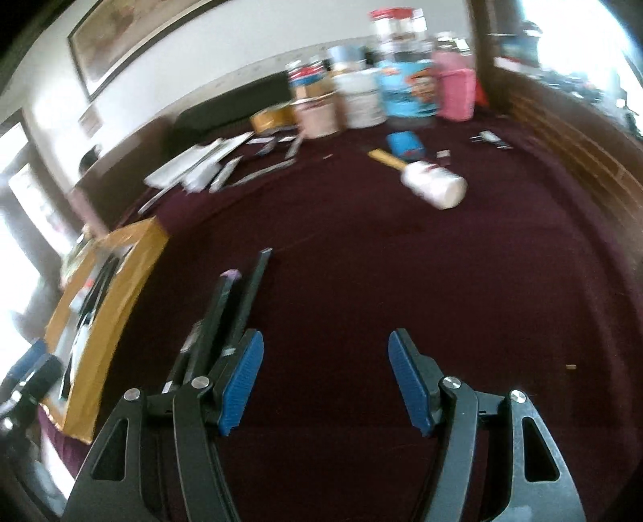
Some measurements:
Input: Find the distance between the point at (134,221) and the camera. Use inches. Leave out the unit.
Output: 16.1
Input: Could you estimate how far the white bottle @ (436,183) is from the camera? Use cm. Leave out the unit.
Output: 20.0
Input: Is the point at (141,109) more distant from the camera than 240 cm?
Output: No
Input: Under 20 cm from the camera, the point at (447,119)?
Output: No
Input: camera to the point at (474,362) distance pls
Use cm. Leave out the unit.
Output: 13.0
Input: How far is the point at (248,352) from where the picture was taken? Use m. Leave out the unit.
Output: 0.094
